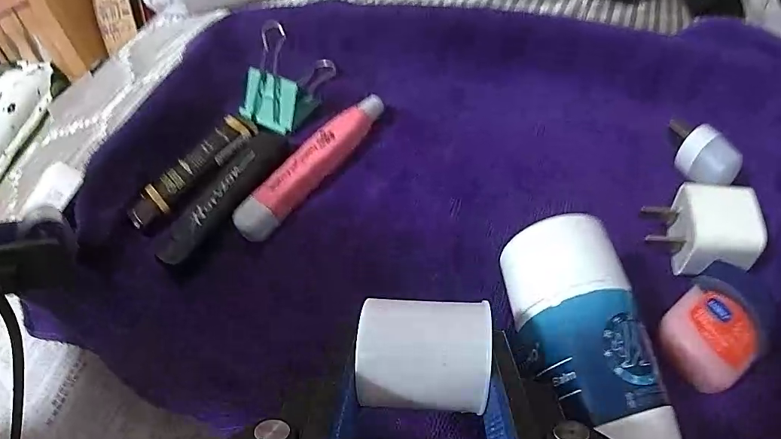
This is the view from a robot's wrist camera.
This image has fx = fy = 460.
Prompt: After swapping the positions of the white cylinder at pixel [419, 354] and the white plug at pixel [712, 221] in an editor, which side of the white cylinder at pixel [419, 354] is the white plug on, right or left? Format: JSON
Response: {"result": "left"}

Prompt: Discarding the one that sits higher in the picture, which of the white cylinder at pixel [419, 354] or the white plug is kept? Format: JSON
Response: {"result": "the white cylinder"}

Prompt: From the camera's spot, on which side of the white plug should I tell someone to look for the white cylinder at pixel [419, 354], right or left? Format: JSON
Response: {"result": "left"}

